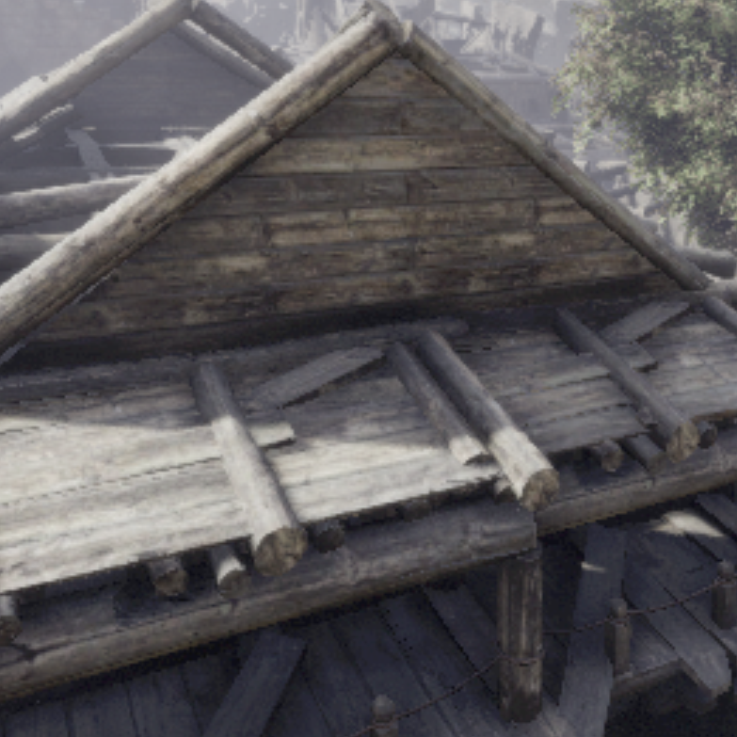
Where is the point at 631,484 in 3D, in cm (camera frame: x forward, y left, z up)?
(855, -259, -112)

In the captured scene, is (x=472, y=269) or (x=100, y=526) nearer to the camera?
(x=100, y=526)

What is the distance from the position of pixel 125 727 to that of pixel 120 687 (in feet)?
1.74

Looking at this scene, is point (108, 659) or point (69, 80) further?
point (69, 80)

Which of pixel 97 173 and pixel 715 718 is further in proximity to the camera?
pixel 97 173

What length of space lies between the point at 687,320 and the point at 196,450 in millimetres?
6197

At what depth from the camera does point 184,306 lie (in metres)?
8.89

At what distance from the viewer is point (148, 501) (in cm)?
747

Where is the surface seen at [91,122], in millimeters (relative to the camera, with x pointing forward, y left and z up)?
(21126, 5917, 5481)

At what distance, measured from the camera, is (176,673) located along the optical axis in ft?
31.2

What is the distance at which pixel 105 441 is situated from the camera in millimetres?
8014

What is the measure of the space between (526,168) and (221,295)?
11.3 feet

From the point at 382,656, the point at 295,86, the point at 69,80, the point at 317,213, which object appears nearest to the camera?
the point at 295,86

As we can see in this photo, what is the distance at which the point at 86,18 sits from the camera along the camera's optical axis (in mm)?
43780

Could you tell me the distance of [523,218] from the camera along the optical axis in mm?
9786

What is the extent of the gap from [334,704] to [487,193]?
5.38 metres

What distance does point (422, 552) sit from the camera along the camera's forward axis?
766cm

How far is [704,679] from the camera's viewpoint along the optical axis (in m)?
9.15

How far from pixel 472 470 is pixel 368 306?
241cm

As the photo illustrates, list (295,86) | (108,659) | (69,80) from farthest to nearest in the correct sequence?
(69,80), (295,86), (108,659)

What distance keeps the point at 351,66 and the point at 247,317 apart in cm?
261

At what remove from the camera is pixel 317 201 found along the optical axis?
8.92m

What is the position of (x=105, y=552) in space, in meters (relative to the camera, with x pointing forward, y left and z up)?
(7.02, 1.84, -1.32)
